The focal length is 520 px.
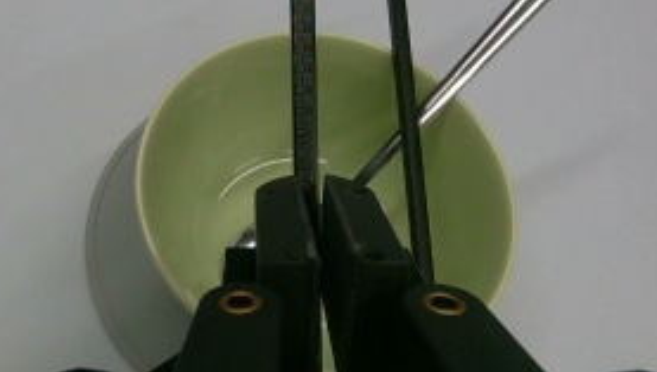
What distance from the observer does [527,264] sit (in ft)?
0.818

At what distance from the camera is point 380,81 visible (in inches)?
8.02

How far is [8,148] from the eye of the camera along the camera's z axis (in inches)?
8.43

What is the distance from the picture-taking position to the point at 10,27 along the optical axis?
0.245m

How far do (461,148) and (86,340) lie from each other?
0.158m

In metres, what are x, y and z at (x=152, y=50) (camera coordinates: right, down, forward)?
(-0.091, -0.070, 0.257)

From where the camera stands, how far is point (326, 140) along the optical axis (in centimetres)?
22.5

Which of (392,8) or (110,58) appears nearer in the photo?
(392,8)

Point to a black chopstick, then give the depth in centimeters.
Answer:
(399, 79), 18.5 centimeters

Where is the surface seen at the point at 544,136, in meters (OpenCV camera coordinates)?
(0.114, -0.027, 0.290)

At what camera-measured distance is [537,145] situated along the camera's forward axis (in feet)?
0.938

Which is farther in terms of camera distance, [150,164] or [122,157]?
[122,157]

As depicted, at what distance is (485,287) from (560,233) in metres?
0.117

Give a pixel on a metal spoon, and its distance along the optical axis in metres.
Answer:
[520, 8], 0.187 metres

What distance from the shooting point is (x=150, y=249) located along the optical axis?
138 millimetres

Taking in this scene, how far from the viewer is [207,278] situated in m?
0.195

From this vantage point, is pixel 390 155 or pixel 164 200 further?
pixel 390 155

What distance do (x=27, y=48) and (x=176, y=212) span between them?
139mm

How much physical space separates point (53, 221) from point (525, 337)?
0.679 feet

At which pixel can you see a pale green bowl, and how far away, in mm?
[200, 159], 192 mm
